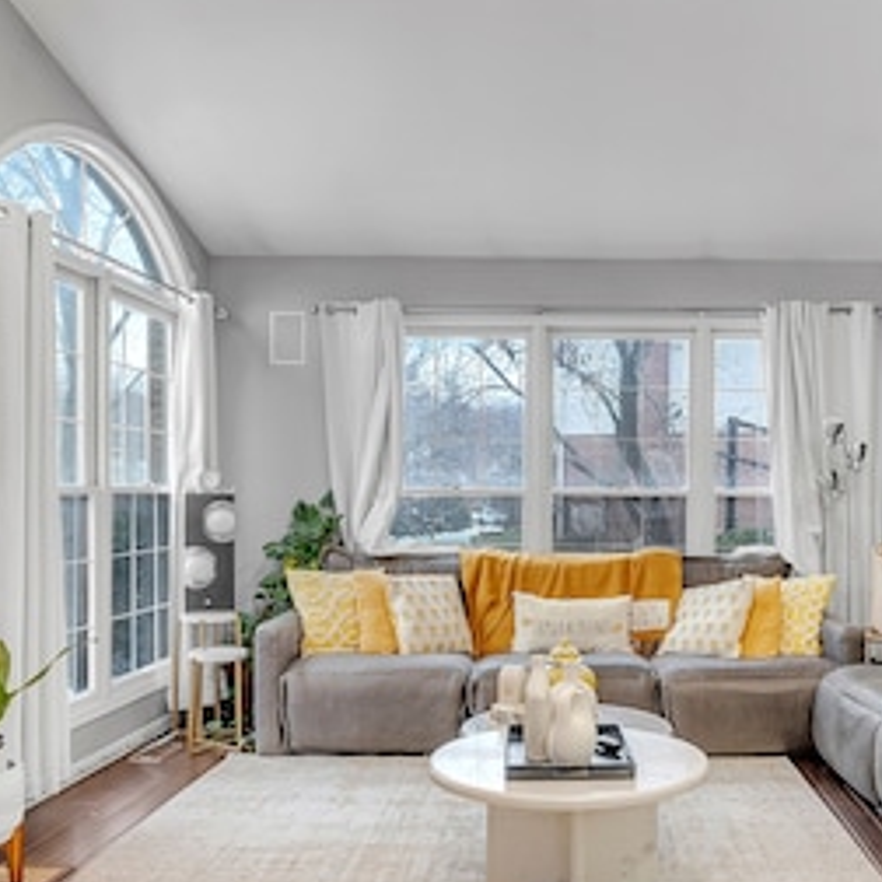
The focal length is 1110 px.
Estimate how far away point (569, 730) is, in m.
2.949
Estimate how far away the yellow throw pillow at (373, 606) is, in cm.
516.8
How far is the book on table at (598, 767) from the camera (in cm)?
292.2
